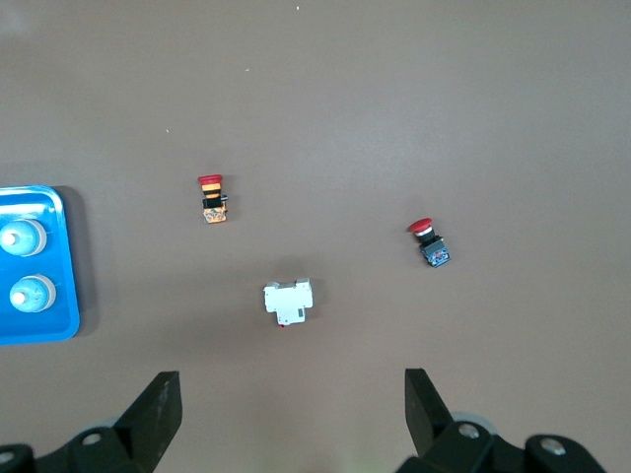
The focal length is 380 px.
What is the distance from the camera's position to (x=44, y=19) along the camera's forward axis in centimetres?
61.8

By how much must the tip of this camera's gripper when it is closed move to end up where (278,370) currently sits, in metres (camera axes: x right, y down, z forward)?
(-0.059, 0.175, 0.514)

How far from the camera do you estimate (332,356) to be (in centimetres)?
67.5

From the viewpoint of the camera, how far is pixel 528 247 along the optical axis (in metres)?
0.652

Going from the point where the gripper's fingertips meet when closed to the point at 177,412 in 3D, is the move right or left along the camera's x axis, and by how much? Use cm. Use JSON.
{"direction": "left", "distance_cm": 4.3}

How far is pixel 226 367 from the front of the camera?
67.8 cm

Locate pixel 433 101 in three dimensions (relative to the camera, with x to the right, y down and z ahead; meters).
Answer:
(0.191, -0.225, 0.628)

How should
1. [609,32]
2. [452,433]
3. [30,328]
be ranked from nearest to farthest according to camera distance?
[452,433] < [609,32] < [30,328]

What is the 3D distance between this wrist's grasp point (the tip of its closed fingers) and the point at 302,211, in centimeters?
49.7

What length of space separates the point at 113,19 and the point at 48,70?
138mm

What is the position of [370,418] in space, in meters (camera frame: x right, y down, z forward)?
(0.095, 0.326, 0.686)

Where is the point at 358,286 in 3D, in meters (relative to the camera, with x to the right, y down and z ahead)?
(0.070, 0.084, 0.663)

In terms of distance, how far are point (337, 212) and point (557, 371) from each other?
485mm

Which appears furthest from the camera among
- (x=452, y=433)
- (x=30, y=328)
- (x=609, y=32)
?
(x=30, y=328)

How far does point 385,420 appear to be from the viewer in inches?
27.03

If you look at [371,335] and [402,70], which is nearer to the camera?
[402,70]

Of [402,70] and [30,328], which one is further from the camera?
[30,328]

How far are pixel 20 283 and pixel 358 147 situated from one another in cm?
60.8

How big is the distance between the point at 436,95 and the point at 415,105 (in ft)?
0.125

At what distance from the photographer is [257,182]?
64.4 centimetres

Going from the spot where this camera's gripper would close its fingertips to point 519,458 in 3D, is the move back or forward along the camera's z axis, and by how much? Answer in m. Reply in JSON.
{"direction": "back", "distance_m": 0.065}

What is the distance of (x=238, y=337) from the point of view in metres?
0.672

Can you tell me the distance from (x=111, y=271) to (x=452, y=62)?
0.675 meters

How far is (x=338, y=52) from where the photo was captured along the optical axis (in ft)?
2.037

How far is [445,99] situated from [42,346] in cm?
82.1

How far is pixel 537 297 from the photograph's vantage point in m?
0.661
